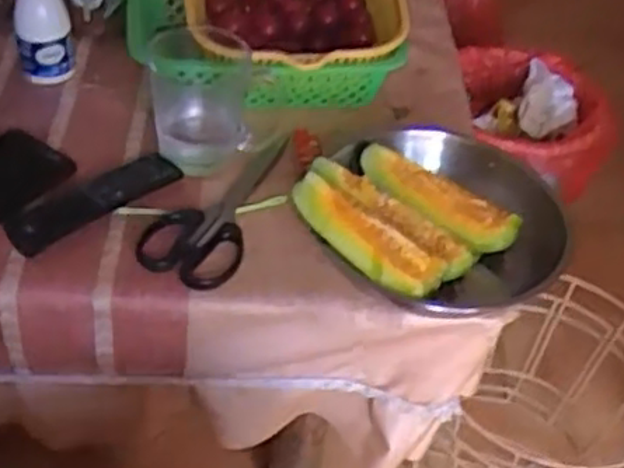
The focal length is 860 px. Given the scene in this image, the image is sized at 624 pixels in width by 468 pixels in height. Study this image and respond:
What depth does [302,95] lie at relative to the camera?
77.7 cm

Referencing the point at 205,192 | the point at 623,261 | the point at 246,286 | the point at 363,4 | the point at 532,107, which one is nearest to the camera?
the point at 246,286

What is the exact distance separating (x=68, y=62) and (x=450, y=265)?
400 mm

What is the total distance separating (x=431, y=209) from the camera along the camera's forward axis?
684 millimetres

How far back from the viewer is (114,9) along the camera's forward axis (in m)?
0.845

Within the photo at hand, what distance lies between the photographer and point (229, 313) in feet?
2.057

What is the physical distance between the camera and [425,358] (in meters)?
0.668

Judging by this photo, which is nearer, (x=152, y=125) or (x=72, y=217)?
(x=72, y=217)

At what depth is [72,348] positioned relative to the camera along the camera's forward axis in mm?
638

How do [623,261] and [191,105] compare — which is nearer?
[191,105]

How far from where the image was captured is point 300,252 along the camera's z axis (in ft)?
2.144

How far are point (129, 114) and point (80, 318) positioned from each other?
8.16 inches

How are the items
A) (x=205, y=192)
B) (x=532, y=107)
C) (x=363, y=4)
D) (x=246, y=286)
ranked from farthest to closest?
(x=532, y=107), (x=363, y=4), (x=205, y=192), (x=246, y=286)

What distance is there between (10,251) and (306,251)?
0.727 ft

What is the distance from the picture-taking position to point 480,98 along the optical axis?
51.29 inches

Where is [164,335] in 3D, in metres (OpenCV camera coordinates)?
(-0.110, 0.076, 0.637)

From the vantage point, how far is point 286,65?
73.2 cm

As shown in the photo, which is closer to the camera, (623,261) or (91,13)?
(91,13)

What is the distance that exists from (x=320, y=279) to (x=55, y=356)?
0.210m

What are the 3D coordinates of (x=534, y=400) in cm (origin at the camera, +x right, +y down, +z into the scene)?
(28.3, 21.1, 108.6)

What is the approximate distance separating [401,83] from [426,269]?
0.999 feet

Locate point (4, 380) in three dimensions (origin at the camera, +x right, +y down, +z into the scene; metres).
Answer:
(-0.243, 0.116, 0.668)

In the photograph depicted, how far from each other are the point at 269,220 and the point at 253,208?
0.065ft
